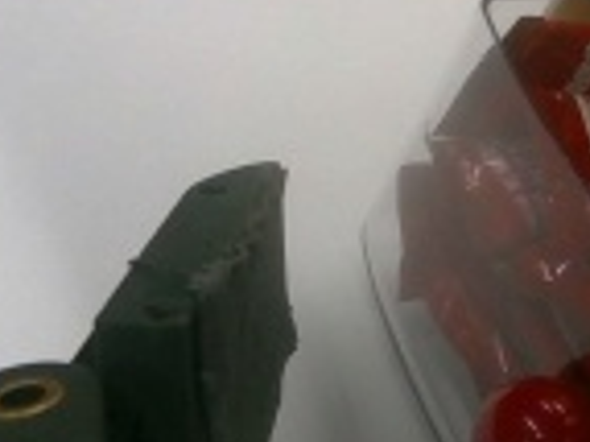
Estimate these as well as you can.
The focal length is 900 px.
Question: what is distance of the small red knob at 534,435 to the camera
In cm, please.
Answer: 10.3 cm

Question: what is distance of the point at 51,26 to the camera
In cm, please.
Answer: 22.5 cm

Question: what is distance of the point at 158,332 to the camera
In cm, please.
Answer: 7.3 cm

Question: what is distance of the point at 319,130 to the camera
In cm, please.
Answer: 23.0 cm

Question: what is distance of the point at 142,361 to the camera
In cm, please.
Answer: 7.3 cm

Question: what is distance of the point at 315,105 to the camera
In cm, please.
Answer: 23.6 cm

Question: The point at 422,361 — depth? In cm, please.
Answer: 17.8 cm

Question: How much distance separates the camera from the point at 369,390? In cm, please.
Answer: 18.5 cm

